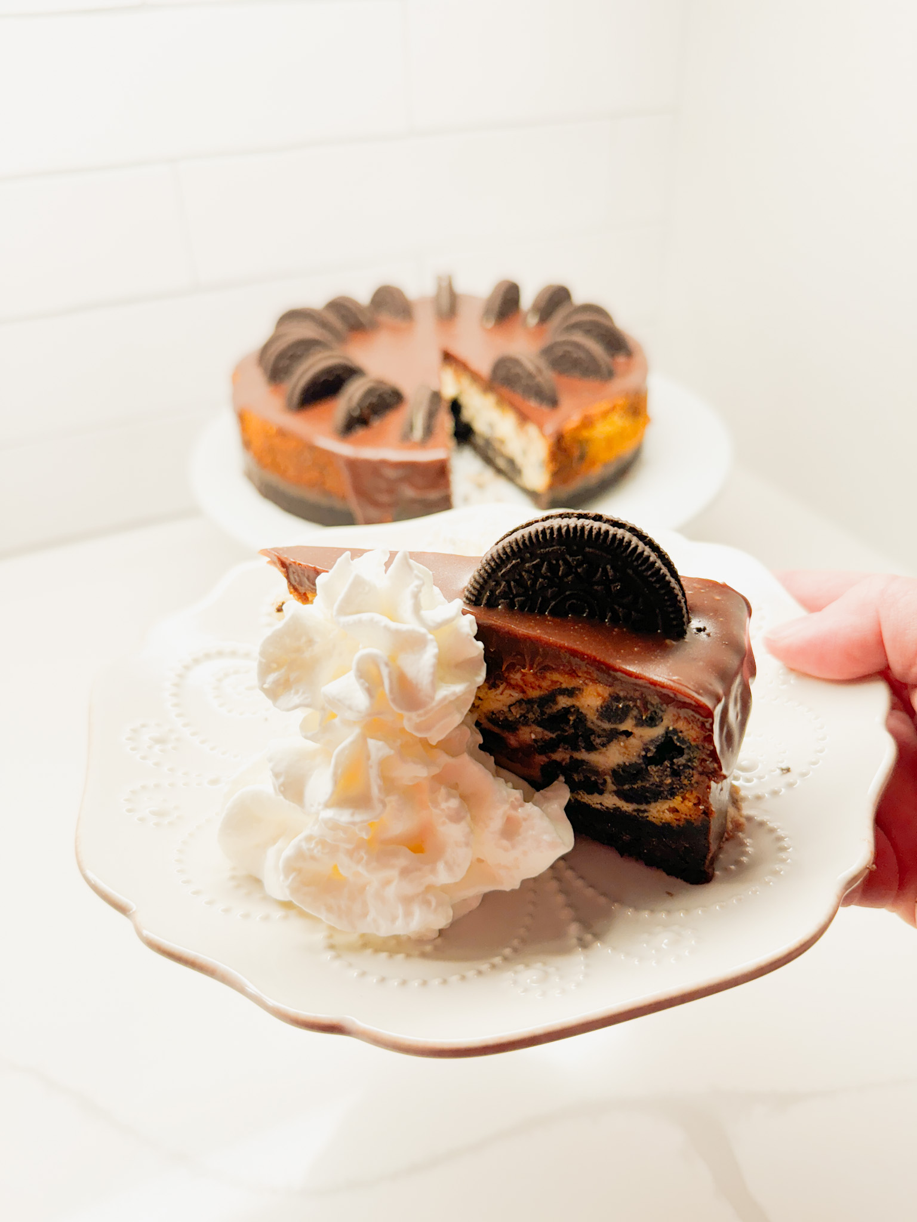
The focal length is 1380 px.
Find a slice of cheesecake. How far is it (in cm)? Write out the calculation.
Location: (605, 706)
Edges: (271, 549), (726, 780)
Apparent size = √((726 - 271)² + (780 - 549)²) = 510 px
Real size ≈ 10.6 cm
Distance = focal length · real size / apparent size = 1380 · 10.6 / 510 = 28.7 cm
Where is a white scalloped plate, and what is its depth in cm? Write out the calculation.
Location: (519, 934)
Edges: (85, 824), (867, 860)
Apparent size = √((867 - 85)² + (860 - 824)²) = 783 px
Real size ≈ 15.4 cm
Distance = focal length · real size / apparent size = 1380 · 15.4 / 783 = 27.1 cm
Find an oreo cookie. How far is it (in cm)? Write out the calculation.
Location: (582, 573)
Edges: (482, 558), (682, 591)
Apparent size = √((682 - 482)² + (591 - 558)²) = 203 px
Real size ≈ 4.1 cm
Distance = focal length · real size / apparent size = 1380 · 4.1 / 203 = 27.9 cm
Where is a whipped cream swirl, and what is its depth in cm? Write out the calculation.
Location: (384, 764)
Edges: (344, 555), (417, 936)
Apparent size = √((417 - 344)² + (936 - 555)²) = 388 px
Real size ≈ 7.6 cm
Distance = focal length · real size / apparent size = 1380 · 7.6 / 388 = 27.0 cm
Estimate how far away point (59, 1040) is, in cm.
32.5
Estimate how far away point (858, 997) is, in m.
0.331
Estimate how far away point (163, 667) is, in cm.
31.9
